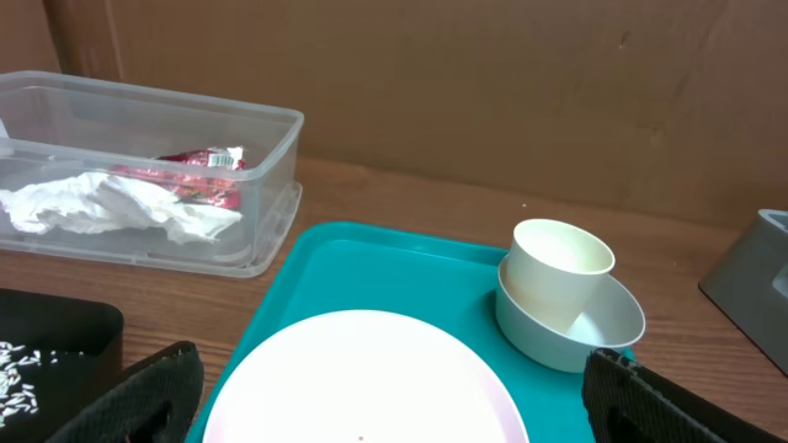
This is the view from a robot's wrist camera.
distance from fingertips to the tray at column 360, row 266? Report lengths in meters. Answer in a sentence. From the end effector fingertips to the tray at column 360, row 266 it is 0.301 meters.
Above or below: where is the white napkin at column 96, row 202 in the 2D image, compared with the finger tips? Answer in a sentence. In the 2D image, the white napkin at column 96, row 202 is above the finger tips.
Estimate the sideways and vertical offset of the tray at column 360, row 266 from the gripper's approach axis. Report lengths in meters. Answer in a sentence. To line the gripper up with the tray at column 360, row 266 in its own frame, it should move 0.035 meters left and 0.140 meters down.
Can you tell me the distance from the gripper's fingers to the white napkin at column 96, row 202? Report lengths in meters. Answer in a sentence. Measured at the fingertips, my distance to the white napkin is 0.355 meters.
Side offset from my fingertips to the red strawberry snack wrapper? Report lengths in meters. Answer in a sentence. The arm's lateral step to align the jaws with the red strawberry snack wrapper is 0.158 meters left.
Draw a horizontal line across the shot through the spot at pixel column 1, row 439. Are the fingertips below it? No.
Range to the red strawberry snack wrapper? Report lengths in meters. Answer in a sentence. Seen from the camera, the red strawberry snack wrapper lies at a depth of 0.321 meters.
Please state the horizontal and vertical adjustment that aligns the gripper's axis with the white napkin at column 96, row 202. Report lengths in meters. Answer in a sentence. Aligning the claw with the white napkin at column 96, row 202 in the end effector's frame takes 0.255 meters left and 0.061 meters down.
